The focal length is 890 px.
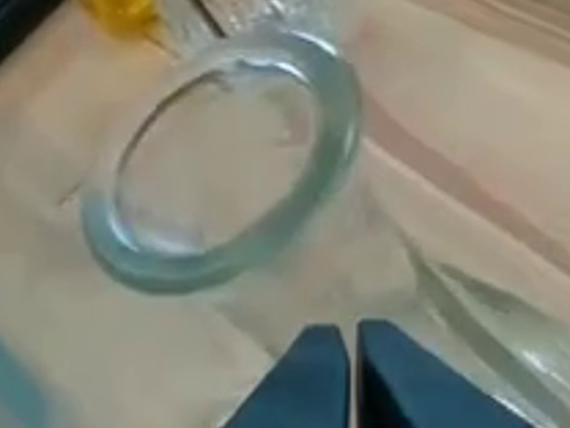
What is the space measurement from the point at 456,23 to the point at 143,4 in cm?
16.4

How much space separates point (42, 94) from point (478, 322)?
0.276 m

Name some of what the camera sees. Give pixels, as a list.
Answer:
- clear vase (223, 179)

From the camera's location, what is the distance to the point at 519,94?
0.308 metres

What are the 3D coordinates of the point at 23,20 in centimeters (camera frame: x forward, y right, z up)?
(49.1, -14.6, 10.8)

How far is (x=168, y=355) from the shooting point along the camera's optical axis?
0.301 m

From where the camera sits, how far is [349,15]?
37.5 centimetres

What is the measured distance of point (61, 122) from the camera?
427 millimetres

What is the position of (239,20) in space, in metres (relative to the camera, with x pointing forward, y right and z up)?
(0.329, -0.017, 0.072)

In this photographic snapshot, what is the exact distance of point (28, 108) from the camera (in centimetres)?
45.0

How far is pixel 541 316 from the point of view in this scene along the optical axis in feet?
0.847

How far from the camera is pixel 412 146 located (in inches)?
12.50

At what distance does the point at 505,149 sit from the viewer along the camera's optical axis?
29.8 centimetres
